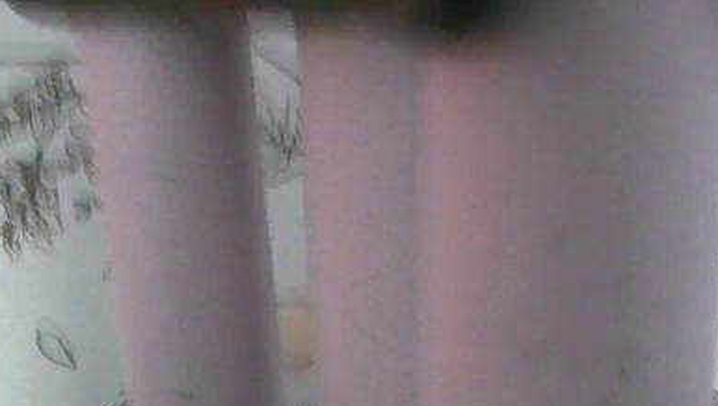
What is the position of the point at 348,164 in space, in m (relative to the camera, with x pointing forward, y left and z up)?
(0.063, 0.001, 0.003)

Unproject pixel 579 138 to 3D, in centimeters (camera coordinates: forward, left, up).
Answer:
(5.3, -1.5, 0.4)

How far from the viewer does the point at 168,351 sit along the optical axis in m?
0.074

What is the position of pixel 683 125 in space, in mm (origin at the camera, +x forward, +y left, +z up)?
(54, -22, 5)

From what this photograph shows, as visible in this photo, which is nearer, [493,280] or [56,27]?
[493,280]

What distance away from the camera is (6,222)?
0.316 ft

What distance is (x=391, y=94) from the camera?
58 mm

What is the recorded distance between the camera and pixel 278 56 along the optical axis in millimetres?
99

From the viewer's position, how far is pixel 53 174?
9.6 cm

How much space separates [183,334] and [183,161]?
16 mm

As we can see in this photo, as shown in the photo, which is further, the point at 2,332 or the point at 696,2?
the point at 2,332

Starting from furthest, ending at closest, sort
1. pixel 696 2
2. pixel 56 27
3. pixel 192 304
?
pixel 56 27 → pixel 192 304 → pixel 696 2

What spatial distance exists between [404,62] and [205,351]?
0.111ft

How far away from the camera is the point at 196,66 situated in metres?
0.066

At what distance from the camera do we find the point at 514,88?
0.052 m

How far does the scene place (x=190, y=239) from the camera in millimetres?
71

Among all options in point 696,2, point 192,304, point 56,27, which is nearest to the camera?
point 696,2

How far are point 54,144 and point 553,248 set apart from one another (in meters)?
0.064

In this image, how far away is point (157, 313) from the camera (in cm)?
7.3

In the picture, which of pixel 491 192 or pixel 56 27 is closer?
pixel 491 192

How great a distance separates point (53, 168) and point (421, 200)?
55 millimetres
